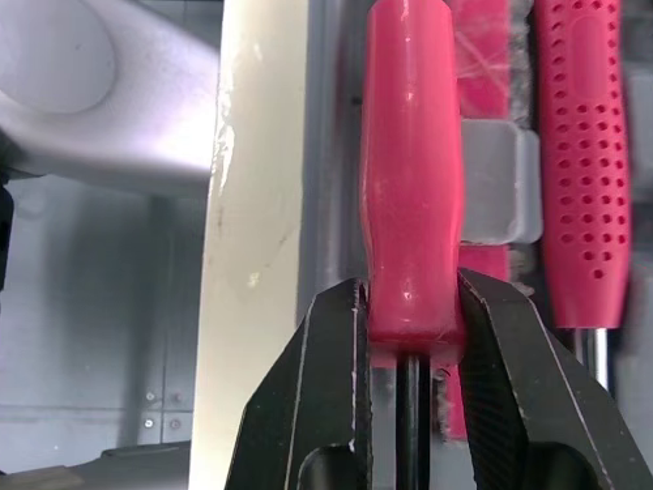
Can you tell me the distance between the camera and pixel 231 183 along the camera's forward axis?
145 mm

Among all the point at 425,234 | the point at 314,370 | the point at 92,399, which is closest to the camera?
the point at 314,370

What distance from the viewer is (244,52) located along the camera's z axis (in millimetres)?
148

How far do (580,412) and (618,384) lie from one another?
7.5 cm

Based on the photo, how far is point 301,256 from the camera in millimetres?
131

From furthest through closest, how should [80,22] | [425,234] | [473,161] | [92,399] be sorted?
[92,399] → [80,22] → [473,161] → [425,234]

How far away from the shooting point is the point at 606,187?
121 mm

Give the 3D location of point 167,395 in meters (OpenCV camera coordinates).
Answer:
(-0.246, 0.234, 0.799)

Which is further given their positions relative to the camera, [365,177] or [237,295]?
[237,295]

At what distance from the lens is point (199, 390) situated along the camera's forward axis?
0.466 feet

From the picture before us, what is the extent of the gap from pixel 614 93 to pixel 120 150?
0.21 meters

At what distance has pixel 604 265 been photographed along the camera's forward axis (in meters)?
0.12

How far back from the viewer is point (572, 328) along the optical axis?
12.2 centimetres

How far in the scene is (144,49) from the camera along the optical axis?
25.2 cm

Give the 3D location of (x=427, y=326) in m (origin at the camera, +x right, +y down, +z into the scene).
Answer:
(0.016, 0.013, 0.082)

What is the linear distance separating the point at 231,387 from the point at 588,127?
0.378 feet

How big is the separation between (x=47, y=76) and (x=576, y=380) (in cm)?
23.7

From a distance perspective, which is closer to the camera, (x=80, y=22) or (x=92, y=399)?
(x=80, y=22)

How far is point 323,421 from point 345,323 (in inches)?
0.78

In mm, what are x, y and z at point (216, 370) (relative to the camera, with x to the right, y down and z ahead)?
(-30, 35, 142)

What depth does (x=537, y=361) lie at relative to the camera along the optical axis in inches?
2.53

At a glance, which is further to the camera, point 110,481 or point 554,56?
point 110,481
